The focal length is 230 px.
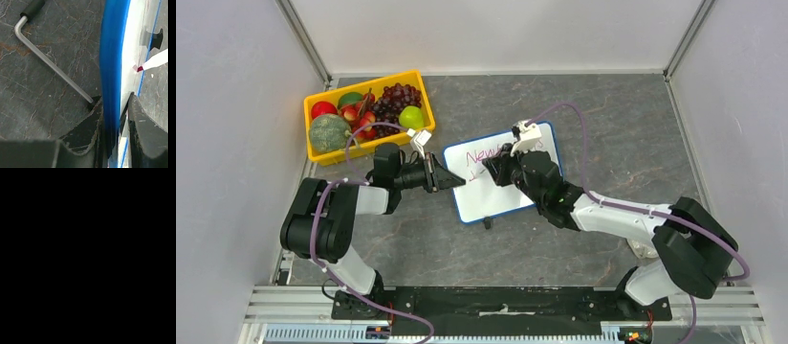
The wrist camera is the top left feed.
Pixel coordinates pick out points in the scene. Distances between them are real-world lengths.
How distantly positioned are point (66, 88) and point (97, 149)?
149 mm

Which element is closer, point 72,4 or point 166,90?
point 72,4

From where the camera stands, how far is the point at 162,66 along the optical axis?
385 millimetres

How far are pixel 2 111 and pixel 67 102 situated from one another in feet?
0.207

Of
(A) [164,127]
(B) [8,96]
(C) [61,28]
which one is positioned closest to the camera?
(B) [8,96]

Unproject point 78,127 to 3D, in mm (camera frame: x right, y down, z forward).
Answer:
(-2, 18, 99)

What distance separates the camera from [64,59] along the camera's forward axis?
23.0 cm

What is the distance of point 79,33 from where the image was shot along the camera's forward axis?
25.1 centimetres

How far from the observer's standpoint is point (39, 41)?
21.3 centimetres

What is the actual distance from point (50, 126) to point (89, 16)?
0.135 meters

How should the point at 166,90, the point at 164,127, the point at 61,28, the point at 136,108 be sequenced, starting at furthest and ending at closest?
the point at 166,90 → the point at 164,127 → the point at 61,28 → the point at 136,108

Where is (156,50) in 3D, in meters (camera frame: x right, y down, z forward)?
(0.124, -0.057, 0.376)

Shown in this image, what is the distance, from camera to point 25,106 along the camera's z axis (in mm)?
195

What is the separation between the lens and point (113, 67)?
0.072 meters

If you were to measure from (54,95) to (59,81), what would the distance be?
0.015 m

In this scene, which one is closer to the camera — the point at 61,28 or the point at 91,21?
the point at 61,28

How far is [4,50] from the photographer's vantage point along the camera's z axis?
189 millimetres

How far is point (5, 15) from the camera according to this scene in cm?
19.3

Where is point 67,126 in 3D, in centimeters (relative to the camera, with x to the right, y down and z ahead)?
(-1.4, 4.0, 22.1)

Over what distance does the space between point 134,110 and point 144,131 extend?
0.102 feet

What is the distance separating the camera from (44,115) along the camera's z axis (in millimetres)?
205

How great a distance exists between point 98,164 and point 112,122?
0.018 m

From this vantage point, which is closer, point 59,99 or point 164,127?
point 59,99
